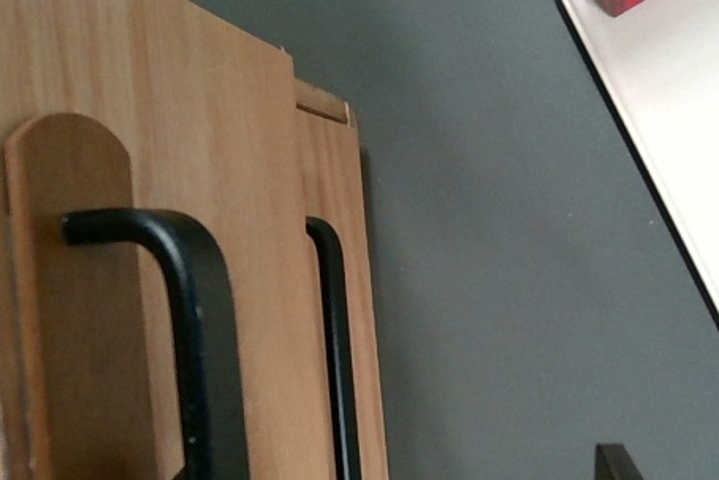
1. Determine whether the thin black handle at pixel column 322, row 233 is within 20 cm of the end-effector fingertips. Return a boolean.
true
